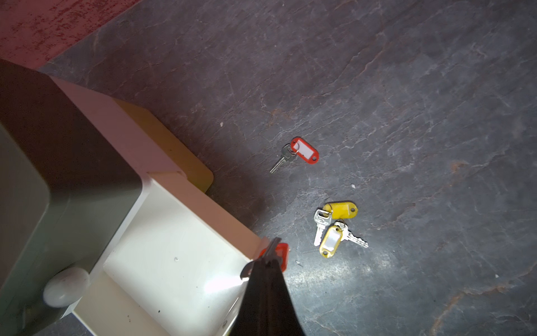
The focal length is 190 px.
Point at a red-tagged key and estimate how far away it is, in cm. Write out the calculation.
Pixel: (306, 152)
Endpoints: (292, 140), (317, 161)
Size in pixels = sqrt((317 - 292)^2 + (161 - 140)^2) = 33 px
True size ≈ 5.0 cm
Depth = focal length * true size / size in pixels = 190 * 5.0 / 33 = 28.8 cm
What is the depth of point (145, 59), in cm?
37.1
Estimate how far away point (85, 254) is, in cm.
18.0
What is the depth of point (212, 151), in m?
0.334
